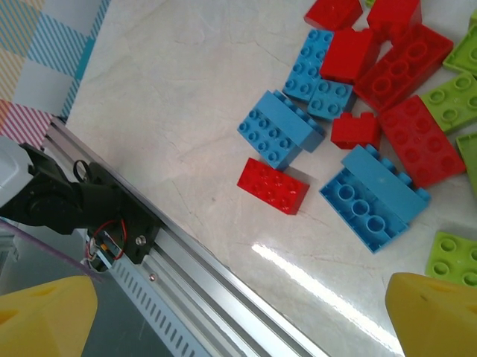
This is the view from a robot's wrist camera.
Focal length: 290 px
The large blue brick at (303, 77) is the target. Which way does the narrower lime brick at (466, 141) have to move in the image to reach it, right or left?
Left
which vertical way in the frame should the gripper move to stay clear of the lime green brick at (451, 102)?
Down
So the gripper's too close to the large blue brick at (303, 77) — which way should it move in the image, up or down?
Down
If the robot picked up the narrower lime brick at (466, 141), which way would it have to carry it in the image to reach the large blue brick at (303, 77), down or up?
Up
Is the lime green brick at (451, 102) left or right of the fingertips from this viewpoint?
Right
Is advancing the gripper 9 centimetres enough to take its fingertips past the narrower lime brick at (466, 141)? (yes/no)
No
